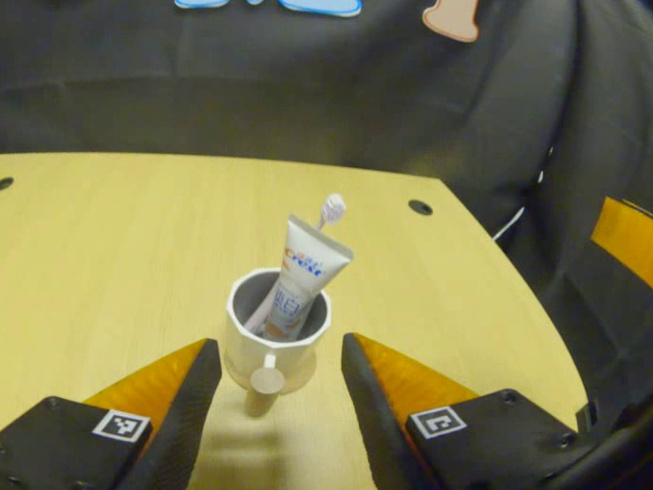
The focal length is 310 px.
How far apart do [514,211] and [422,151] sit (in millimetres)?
413

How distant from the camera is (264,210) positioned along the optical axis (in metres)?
0.524

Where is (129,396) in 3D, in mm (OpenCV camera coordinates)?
(-68, 66, 81)

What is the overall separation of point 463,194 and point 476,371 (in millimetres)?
567

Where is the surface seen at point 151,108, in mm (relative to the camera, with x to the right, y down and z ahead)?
(-370, -332, 512)

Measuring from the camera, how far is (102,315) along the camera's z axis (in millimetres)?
284

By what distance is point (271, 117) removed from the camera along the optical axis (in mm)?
587

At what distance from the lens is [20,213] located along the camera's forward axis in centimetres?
33.5

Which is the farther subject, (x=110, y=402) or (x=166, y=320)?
(x=166, y=320)

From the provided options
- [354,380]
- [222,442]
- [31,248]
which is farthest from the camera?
[31,248]

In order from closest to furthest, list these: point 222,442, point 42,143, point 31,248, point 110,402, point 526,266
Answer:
1. point 110,402
2. point 222,442
3. point 31,248
4. point 42,143
5. point 526,266

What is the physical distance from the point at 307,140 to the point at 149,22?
0.465 m

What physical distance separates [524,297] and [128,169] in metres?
0.862

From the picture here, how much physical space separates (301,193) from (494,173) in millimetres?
536

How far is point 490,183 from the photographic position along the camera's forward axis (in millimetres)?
744

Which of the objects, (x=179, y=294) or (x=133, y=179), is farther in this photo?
(x=133, y=179)

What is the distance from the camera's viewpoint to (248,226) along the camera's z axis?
1.571ft

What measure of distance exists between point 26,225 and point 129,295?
0.278m

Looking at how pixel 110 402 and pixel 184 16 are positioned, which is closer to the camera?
pixel 110 402

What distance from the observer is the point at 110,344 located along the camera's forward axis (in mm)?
263

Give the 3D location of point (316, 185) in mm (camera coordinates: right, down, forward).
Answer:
(-19, -142, 631)

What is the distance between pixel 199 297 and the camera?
35.2cm

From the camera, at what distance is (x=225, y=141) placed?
0.607 metres
